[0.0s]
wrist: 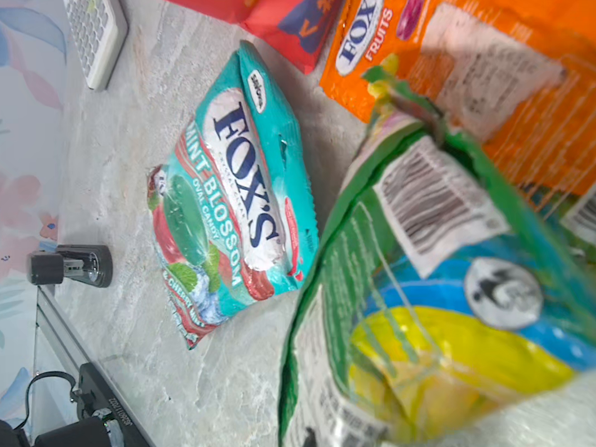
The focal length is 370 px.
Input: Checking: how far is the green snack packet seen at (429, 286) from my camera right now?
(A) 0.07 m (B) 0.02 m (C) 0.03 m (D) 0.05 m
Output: A
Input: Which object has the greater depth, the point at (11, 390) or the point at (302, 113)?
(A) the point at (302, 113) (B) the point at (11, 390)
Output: B
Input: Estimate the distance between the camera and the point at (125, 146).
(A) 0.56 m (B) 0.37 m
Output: B
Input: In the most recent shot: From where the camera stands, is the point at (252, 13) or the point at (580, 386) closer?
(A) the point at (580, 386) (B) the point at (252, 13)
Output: A
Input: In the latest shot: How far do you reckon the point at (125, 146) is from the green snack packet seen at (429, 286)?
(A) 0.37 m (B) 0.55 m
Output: A
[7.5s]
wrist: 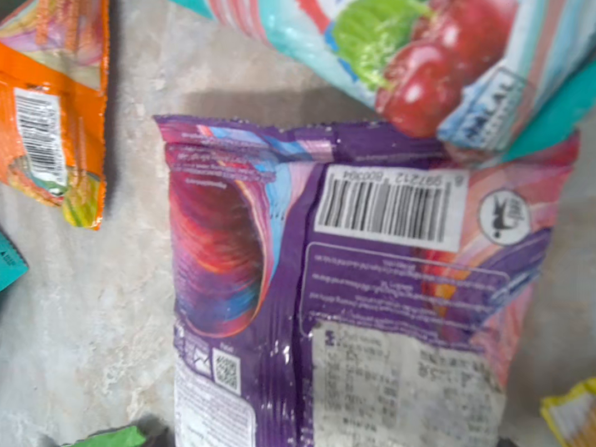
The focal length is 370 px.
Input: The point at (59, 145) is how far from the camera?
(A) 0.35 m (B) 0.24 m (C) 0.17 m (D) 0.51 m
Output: C
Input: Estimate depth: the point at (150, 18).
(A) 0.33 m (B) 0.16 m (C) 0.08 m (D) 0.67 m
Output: B
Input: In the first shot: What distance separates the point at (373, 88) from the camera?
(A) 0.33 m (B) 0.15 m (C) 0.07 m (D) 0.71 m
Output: B
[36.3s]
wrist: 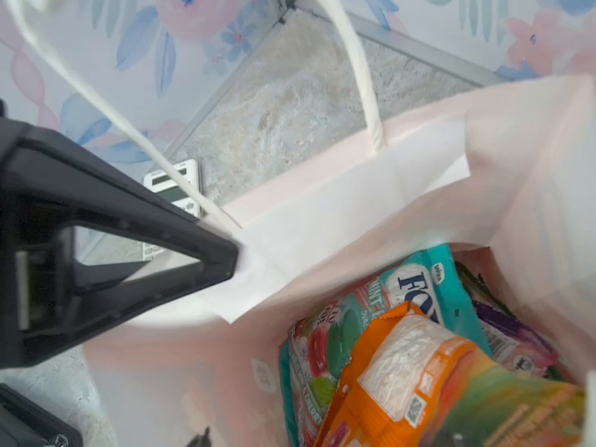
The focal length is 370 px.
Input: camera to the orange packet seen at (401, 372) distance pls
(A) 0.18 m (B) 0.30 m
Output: A
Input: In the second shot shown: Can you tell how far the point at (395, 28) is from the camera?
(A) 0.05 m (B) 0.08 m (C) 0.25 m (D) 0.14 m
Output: B
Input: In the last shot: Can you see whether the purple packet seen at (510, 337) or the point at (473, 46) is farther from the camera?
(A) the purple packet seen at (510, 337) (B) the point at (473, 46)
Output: B
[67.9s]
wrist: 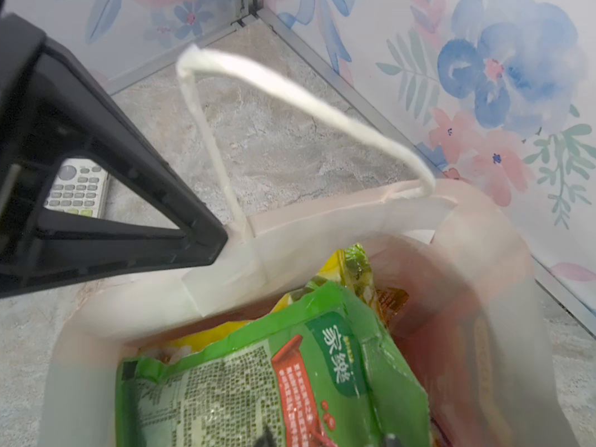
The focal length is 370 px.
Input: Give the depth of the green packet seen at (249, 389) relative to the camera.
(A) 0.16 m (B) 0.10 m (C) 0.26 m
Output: A
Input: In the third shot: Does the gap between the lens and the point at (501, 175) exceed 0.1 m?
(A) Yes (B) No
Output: A
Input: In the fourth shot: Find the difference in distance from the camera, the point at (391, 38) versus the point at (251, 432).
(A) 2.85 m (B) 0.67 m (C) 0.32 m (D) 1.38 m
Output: C
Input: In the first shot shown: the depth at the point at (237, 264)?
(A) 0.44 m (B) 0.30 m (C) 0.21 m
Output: C
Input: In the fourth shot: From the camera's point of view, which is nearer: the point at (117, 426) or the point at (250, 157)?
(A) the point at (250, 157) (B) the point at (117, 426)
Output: B
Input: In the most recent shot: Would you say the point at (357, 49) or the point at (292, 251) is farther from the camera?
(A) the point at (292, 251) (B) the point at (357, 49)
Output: B
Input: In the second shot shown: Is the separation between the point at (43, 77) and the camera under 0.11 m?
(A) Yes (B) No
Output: B
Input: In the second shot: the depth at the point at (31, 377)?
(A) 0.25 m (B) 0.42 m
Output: A
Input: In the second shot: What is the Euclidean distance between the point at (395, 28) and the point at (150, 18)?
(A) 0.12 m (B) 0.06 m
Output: A
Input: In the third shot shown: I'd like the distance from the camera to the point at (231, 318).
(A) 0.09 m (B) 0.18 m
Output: B
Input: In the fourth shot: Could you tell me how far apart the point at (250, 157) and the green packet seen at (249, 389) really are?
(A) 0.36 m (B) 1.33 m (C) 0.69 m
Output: A
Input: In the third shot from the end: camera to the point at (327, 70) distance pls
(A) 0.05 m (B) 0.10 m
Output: B
